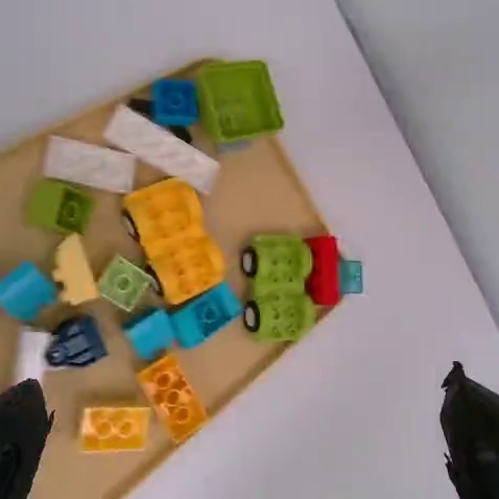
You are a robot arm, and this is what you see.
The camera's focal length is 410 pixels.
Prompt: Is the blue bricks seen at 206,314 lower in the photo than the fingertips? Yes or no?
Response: No.

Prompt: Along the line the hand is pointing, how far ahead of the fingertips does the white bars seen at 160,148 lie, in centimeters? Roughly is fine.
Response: 27 cm forward.

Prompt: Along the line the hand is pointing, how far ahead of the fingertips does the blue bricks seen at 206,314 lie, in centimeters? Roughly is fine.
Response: 21 cm forward.

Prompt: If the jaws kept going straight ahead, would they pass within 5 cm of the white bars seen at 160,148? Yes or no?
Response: no

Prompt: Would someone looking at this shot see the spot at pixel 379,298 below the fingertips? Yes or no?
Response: No.

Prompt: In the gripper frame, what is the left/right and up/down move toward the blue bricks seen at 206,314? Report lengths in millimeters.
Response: Go 32 mm left and 125 mm down.

